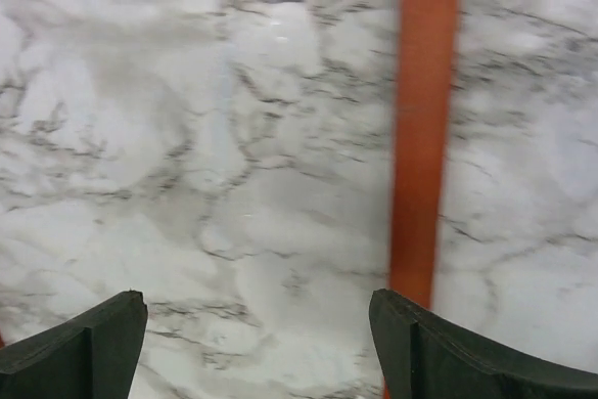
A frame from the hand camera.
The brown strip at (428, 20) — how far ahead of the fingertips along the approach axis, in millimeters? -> 81
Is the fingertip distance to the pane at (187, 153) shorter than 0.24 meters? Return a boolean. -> true
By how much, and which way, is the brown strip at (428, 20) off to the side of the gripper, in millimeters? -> right by 65
